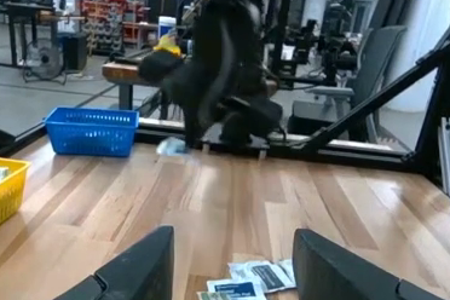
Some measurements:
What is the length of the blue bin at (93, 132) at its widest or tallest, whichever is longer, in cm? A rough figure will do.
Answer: I make the blue bin at (93, 132) about 14 cm.
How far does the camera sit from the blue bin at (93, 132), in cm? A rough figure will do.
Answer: The depth is 66 cm.
